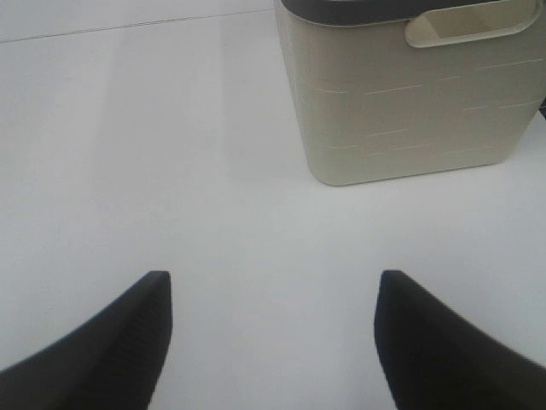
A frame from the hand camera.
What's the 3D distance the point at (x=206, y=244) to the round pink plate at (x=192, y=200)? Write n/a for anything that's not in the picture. n/a
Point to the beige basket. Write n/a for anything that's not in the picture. (x=409, y=95)
